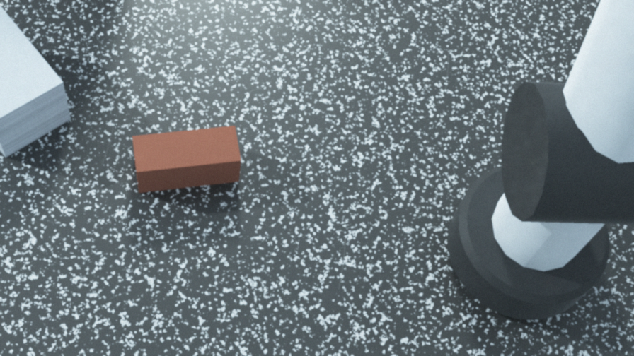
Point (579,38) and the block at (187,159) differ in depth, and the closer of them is the block at (187,159).
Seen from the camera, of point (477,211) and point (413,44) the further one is point (413,44).
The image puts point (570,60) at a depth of 66.1 cm.
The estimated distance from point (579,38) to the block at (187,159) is 30.0 cm.
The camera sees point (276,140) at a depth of 60.2 cm.
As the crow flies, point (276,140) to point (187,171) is 6.9 cm.
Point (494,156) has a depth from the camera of 61.7 cm.
